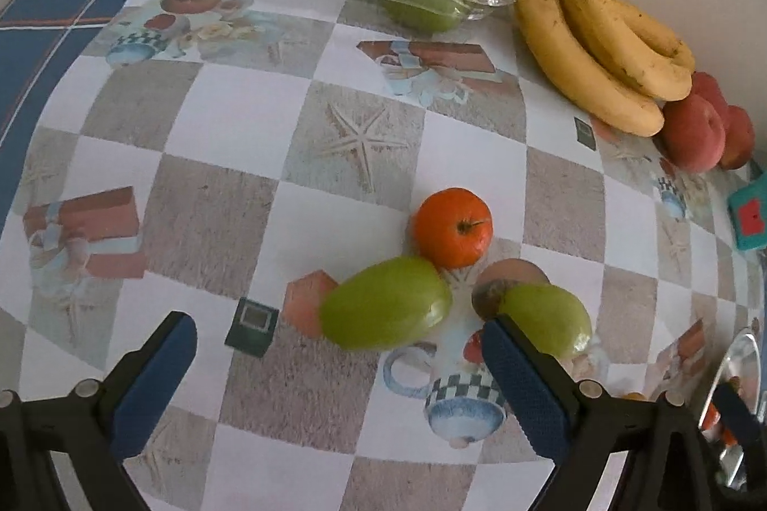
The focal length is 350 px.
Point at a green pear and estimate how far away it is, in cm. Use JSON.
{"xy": [395, 300], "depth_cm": 12.9}
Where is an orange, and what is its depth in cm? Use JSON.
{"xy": [451, 226], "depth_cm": 14.4}
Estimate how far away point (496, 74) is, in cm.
20.7
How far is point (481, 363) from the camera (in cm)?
15.5
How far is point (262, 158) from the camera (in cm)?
17.4
